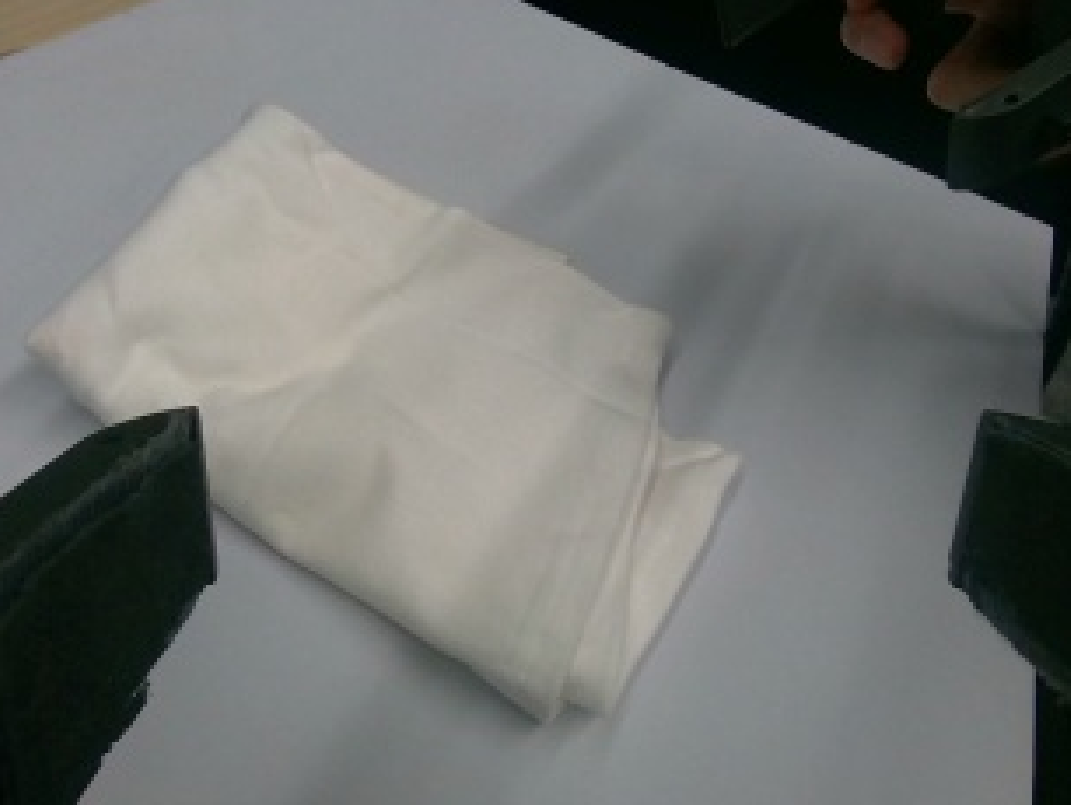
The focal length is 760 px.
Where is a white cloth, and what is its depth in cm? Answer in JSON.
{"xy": [414, 372], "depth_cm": 25.9}
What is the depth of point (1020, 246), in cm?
42.7
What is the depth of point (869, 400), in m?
0.323
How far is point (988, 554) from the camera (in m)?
0.081
